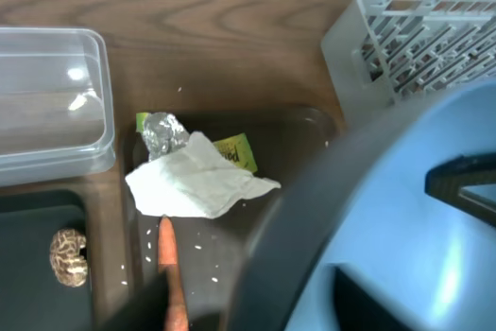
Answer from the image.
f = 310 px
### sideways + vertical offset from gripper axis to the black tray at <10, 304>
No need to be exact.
To line the gripper up with the black tray at <10, 304> in its own frame, it should move 0.24 meters to the left and 0.18 meters down.

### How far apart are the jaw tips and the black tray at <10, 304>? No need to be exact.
The Euclidean distance from the gripper fingertips to the black tray at <10, 304> is 0.33 meters.

